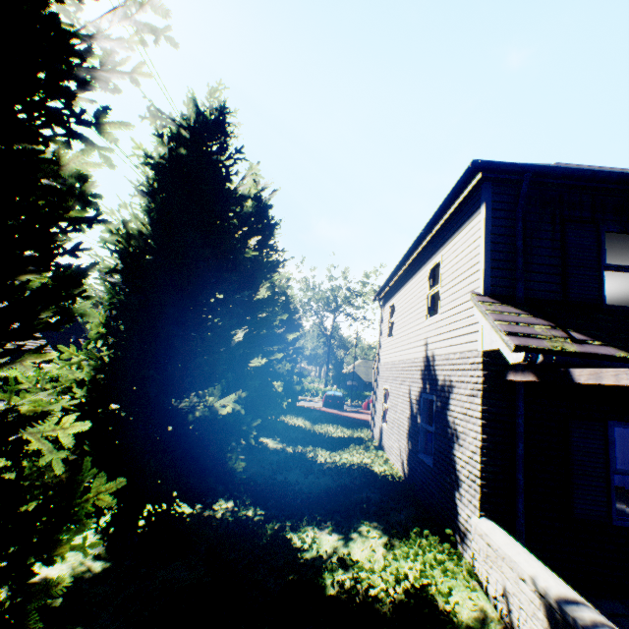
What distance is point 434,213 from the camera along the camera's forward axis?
7523 mm

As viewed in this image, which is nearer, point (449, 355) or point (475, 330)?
point (475, 330)

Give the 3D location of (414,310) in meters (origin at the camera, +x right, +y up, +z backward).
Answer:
(3.16, 0.14, -9.98)

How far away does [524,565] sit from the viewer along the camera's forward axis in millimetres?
3834

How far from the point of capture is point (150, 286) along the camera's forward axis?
22.2 ft

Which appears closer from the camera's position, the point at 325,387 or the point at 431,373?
the point at 431,373

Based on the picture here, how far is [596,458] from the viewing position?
512 centimetres

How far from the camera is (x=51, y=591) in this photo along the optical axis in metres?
1.92

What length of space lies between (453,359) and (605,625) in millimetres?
4209

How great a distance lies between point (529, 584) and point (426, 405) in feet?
15.3

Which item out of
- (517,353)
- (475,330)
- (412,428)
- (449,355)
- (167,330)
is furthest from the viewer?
(412,428)

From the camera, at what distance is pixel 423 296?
9203 millimetres

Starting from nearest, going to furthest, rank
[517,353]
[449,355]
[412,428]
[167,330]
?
[517,353]
[167,330]
[449,355]
[412,428]

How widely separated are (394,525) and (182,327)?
19.8ft

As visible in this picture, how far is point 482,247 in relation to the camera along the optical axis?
5.86m

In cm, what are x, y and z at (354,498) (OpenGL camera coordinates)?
(99, -458, -782)

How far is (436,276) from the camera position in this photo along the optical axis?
38.0 feet

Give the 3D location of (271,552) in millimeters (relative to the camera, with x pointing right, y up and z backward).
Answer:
(-829, -4621, -6098)

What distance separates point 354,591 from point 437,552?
1613 millimetres

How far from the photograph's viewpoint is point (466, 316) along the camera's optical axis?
6.23m

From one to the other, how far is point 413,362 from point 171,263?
7105 millimetres

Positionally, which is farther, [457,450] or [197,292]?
[197,292]

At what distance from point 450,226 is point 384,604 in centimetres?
739
